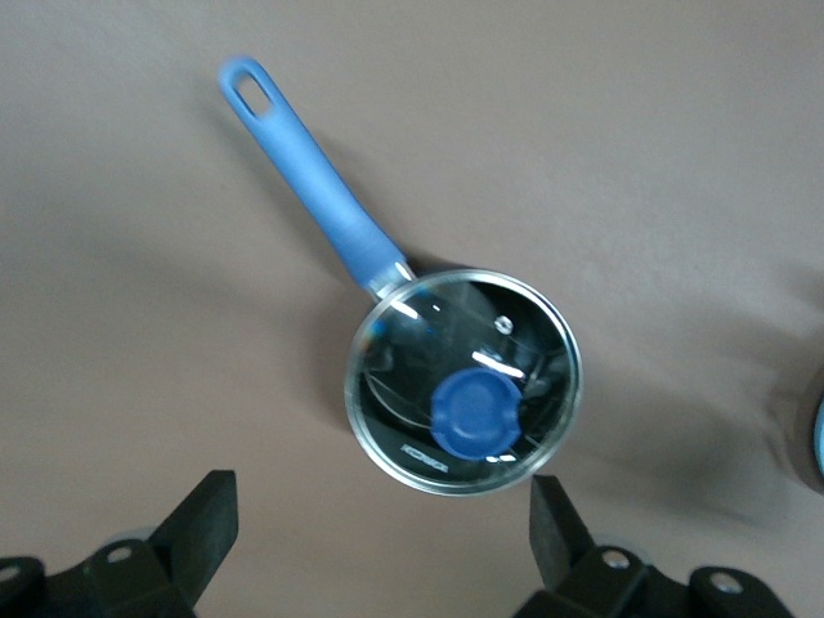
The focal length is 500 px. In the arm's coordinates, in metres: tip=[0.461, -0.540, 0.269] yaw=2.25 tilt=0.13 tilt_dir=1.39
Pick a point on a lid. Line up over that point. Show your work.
Lid: at (465, 372)
Spot straight below the gripper: (377, 351)
Error right in the image ≈ 0.054 m
Error up in the image ≈ -0.004 m
Image right, in the arm's axes = (cos(yaw), sin(yaw)) = (cos(2.25), sin(2.25)) = (-0.628, 0.778)
Image up, in the arm's axes = (-sin(yaw), cos(yaw)) = (-0.778, -0.628)
Move = error right * image right + error up * image up = 0.054 * (-0.628, 0.778) + (-0.004) * (-0.778, -0.628) = (-0.031, 0.045) m
Goal = tip + move = (0.461, -0.540) + (-0.031, 0.045) = (0.430, -0.495) m
Distance to move = sqrt((-0.031)^2 + 0.045^2) = 0.055 m
Lined up already (within 0.02 m)? 0.055 >= 0.02, so no
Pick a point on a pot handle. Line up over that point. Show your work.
Pot handle: at (376, 263)
Spot straight below the gripper: (377, 351)
Error right in the image ≈ 0.000 m
Error up in the image ≈ 0.063 m
Image right, in the arm's axes = (cos(yaw), sin(yaw)) = (cos(2.25), sin(2.25)) = (-0.628, 0.778)
Image up, in the arm's axes = (-sin(yaw), cos(yaw)) = (-0.778, -0.628)
Move = error right * image right + error up * image up = 0.000 * (-0.628, 0.778) + 0.063 * (-0.778, -0.628) = (-0.049, -0.040) m
Goal = tip + move = (0.461, -0.540) + (-0.049, -0.040) = (0.412, -0.580) m
Distance to move = sqrt((-0.049)^2 + (-0.040)^2) = 0.063 m
Lined up already (within 0.02 m)? 0.063 >= 0.02, so no
